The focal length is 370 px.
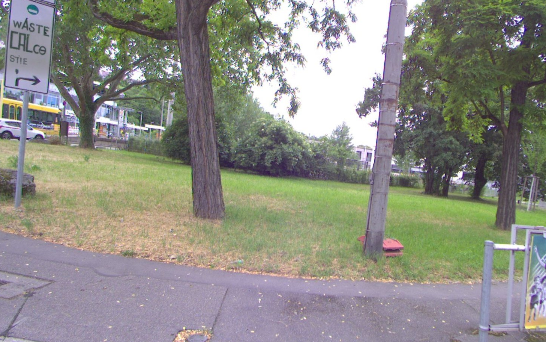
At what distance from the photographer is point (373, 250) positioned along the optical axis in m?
5.46

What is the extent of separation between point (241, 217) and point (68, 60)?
19120 mm

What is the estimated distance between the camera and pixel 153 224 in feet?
21.2

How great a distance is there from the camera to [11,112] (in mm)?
38547

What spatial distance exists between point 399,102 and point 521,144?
7288 millimetres

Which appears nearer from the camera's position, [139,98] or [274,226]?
[274,226]

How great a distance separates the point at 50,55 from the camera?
660 cm

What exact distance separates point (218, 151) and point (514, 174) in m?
8.73

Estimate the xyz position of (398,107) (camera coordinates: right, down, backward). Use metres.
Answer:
(1.91, -0.93, -5.51)

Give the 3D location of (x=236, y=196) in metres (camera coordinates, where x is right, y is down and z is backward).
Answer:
(-1.08, 0.73, -11.21)

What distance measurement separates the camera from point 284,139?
24.4 m

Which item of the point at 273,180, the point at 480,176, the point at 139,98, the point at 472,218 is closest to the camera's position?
the point at 472,218

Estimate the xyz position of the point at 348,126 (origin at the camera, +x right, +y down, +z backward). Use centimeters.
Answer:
(1505, -833, -7208)

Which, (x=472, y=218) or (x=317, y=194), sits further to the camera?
(x=317, y=194)

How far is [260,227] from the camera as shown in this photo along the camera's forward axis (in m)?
7.12

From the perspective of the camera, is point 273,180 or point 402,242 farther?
point 273,180

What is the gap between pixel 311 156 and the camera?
25027 mm

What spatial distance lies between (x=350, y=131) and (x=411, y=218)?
208 feet

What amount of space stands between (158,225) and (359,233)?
3.87 metres

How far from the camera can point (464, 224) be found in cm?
1084

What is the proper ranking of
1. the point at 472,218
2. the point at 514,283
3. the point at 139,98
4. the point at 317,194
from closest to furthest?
1. the point at 514,283
2. the point at 472,218
3. the point at 317,194
4. the point at 139,98

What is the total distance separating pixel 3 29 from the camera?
6.22 m

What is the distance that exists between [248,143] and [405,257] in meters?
20.2
